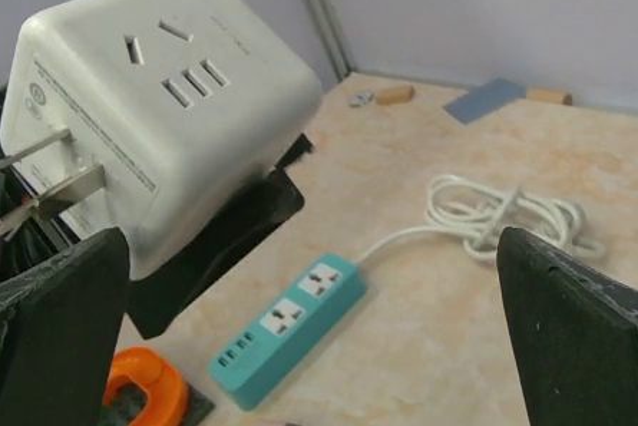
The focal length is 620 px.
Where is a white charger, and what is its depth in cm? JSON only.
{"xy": [159, 81], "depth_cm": 13.9}
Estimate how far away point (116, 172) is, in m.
0.14
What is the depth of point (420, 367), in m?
0.50
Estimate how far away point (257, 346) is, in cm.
54.3
